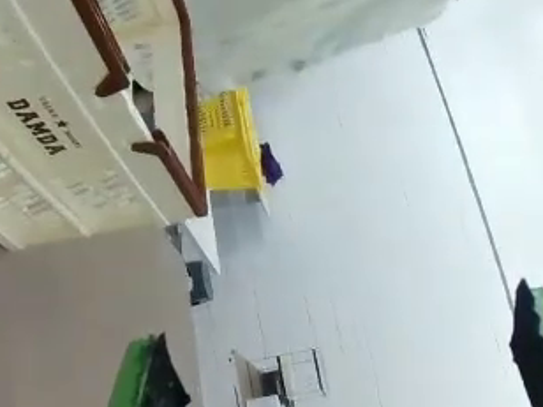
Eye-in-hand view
Find how much deeper the spot at pixel <286, 333> is than the spot at pixel <64, 39> in this image.
4.48 metres
Find how much deeper the spot at pixel <489, 51> is than the spot at pixel <46, 372> in this image.
4.39 metres
The spot at pixel <482, 96> is how far from the camera?
4.93 metres
Estimate how far the spot at pixel <64, 39> lies from the spot at pixel <286, 333> in the physical scene.
4.62 metres
Estimate depth: the spot at pixel <483, 152>.
4.80 metres
For this image, determine the depth of the spot at pixel <431, 372>.
4.48 metres
